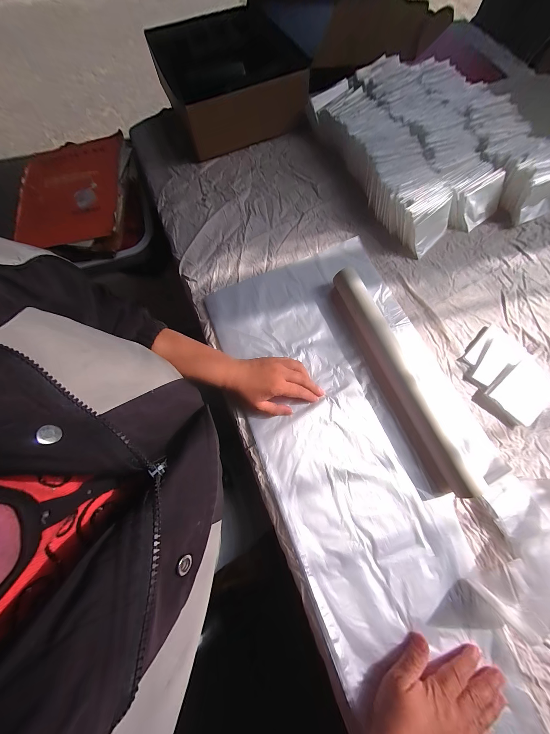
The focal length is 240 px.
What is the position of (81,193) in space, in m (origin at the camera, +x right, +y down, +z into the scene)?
(-0.435, -0.390, 0.545)

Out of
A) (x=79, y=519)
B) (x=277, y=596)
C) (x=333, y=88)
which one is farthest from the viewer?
(x=333, y=88)

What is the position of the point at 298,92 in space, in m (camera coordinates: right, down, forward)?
(0.051, -0.595, 0.527)

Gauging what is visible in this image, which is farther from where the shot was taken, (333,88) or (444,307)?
(333,88)

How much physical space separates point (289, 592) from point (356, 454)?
29.8 cm

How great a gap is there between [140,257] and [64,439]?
0.620 metres

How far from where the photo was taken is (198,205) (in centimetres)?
50.1

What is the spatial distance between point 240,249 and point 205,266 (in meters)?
0.073

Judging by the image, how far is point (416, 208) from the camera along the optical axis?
0.410 m

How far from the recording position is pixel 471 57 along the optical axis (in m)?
0.640

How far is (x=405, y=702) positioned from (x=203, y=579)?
0.816 ft

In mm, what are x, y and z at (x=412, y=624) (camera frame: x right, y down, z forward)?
(166, 310, 292)

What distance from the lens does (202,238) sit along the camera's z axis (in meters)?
0.470

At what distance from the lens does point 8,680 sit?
93 mm

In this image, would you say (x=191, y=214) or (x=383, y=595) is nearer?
(x=383, y=595)

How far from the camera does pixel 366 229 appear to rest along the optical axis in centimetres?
46.7

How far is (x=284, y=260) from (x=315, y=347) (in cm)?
18.0

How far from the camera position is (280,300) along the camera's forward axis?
1.390ft

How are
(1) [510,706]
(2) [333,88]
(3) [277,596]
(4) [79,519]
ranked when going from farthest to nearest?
(2) [333,88], (3) [277,596], (1) [510,706], (4) [79,519]

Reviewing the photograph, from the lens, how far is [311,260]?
0.446m

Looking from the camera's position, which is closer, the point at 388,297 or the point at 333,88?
the point at 388,297

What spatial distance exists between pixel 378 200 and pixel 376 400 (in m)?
0.368

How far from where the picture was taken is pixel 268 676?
344 millimetres
